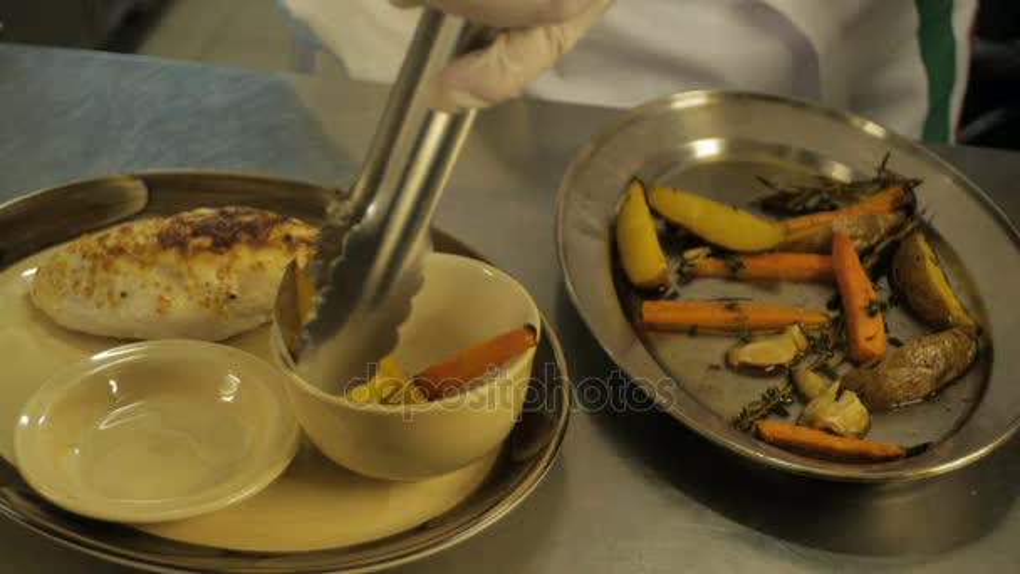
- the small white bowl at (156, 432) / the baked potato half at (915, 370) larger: The small white bowl
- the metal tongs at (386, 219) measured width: 3.7 cm
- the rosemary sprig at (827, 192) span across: 1.8 cm
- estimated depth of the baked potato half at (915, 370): 72.0 cm
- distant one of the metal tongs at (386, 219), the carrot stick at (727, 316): The carrot stick
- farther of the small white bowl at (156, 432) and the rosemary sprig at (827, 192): The rosemary sprig
